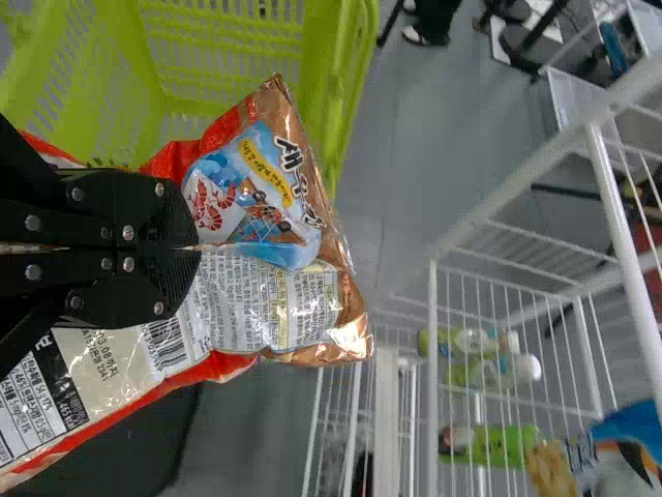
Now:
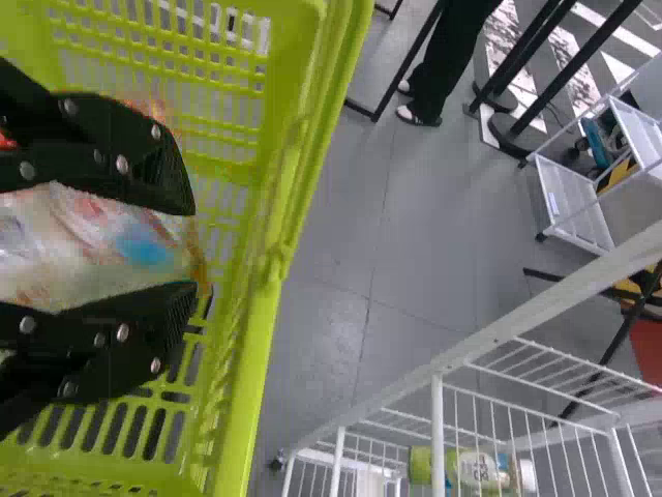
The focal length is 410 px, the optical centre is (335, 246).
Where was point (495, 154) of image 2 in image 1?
[506, 71]
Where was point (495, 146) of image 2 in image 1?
[506, 62]
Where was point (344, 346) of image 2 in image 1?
[363, 262]
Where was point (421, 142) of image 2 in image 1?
[429, 64]
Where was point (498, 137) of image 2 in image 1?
[509, 52]
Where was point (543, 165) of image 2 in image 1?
[556, 78]
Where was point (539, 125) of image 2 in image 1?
[554, 34]
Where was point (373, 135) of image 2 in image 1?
[380, 60]
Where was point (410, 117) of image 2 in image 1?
[417, 38]
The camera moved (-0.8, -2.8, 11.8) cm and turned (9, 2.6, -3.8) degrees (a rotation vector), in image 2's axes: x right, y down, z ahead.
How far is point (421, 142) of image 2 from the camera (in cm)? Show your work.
Same point in image 1: (429, 64)
Lens distortion: small
With the camera's turn undone = (429, 64) rotated by (-9, -2.6, 3.8) degrees = (414, 143)
Disparity in x = 414 - 421 = -7 px, too small to triangulate
Estimated depth ≈ 196.1 cm
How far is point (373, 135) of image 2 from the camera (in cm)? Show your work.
Same point in image 1: (380, 60)
Lens distortion: small
With the camera's turn undone = (380, 60) rotated by (-9, -2.6, 3.8) degrees = (369, 136)
Disparity in x = 369 - 373 = -4 px, too small to triangulate
Estimated depth ≈ 184.6 cm
